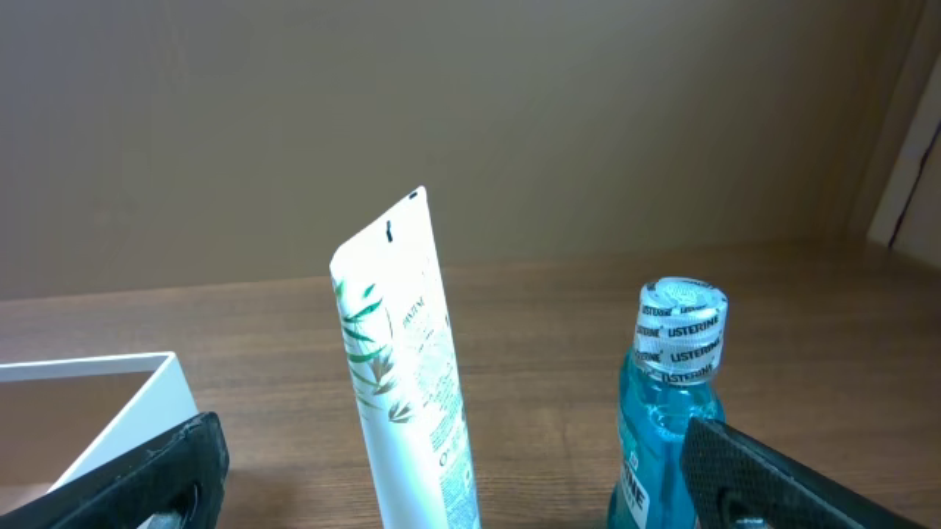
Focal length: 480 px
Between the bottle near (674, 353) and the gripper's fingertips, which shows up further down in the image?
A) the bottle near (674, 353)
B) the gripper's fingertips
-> B)
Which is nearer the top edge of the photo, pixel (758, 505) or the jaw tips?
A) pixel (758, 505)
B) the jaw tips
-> B)
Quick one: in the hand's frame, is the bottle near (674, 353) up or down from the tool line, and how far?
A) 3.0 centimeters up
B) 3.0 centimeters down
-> B)
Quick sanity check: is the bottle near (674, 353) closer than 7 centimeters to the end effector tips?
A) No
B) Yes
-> A)
